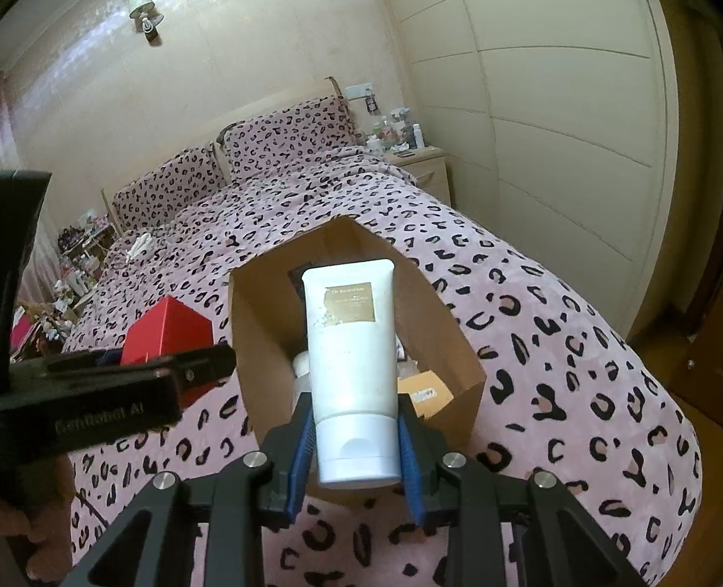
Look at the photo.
depth check: the surface at (361,317) beyond the surface at (193,164)?
Answer: No.
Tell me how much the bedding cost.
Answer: I can't tell its price from the photo.
If I'm looking through this camera, how far away is the gold label at pixel (350,304)?
Answer: 0.13 m.
With the surface at (311,65) as zero, what's the depth of the surface at (396,108)?
Answer: 0.27 m.
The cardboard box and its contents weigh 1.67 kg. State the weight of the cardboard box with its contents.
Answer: 1.67 kg
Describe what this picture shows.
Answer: A gripper holds a white tube in front of an open cardboard box on a bed with pink leopard-print bedding.
What's the range from the camera to the surface at (276,153)?
Answer: 1.51 m.
